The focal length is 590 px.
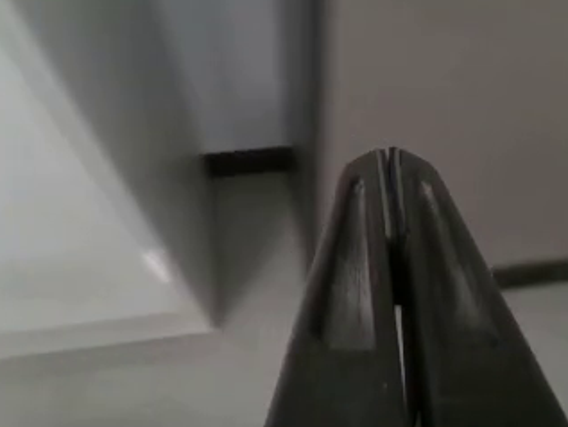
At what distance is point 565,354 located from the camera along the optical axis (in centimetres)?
103.9

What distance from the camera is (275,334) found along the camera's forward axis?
3.418ft

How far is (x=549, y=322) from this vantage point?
1.052 meters

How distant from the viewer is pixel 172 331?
40.70 inches

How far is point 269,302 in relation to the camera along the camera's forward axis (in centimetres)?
106.4

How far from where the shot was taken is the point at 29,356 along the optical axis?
104.4 centimetres

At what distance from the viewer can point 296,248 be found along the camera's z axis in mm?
1089

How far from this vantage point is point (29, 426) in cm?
101.5

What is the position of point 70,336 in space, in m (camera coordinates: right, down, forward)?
(-0.355, 0.206, 1.027)

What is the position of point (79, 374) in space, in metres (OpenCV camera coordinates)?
(-0.343, 0.272, 1.036)

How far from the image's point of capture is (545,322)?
41.42 inches
